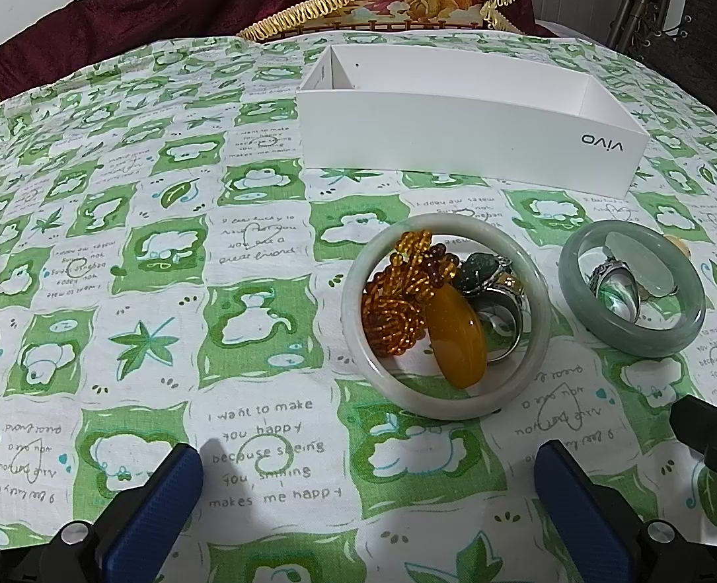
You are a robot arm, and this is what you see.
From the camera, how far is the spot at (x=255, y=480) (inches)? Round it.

approx. 4 in

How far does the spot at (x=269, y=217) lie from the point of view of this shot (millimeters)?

approx. 183 mm

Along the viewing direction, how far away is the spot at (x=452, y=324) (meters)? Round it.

approx. 0.12 m

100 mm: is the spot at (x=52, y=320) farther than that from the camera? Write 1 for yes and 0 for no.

1

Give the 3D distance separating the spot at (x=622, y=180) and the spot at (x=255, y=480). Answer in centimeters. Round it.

approx. 23 cm

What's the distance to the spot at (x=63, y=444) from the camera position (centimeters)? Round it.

approx. 11 cm

